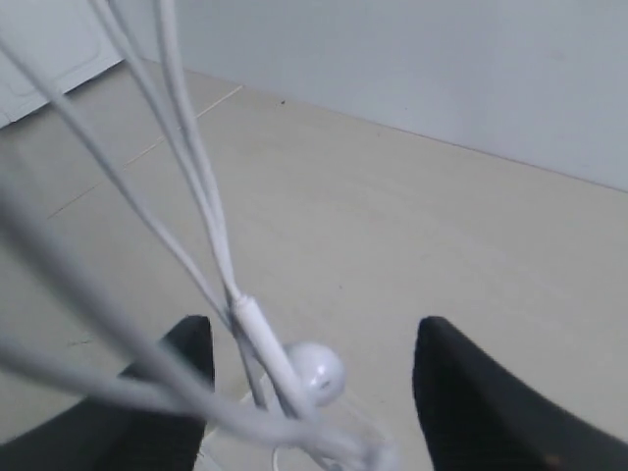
camera-to-spot at pixel (22, 400) distance (cm) = 45.9
the spot at pixel (516, 351) depth from viewpoint (cm) = 36.7
the spot at pixel (583, 285) depth from viewpoint (cm) = 39.3
the spot at pixel (258, 216) distance to camera (cm) = 56.0
more distant: the spot at pixel (295, 181) or the spot at pixel (553, 36) = spot at pixel (295, 181)
